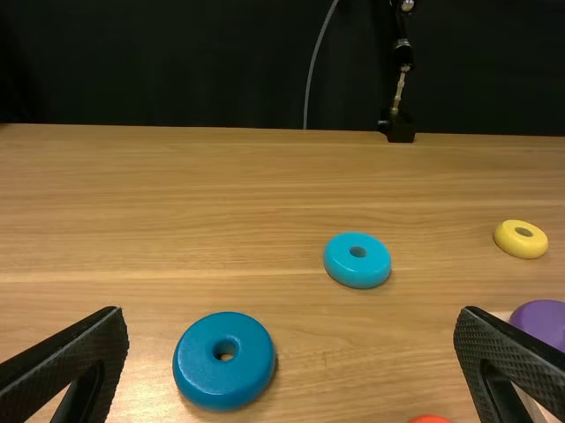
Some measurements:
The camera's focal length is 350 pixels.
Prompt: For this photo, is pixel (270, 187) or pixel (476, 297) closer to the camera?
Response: pixel (476, 297)

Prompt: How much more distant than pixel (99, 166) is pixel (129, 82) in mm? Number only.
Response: 173

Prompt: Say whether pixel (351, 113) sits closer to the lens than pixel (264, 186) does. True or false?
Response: false

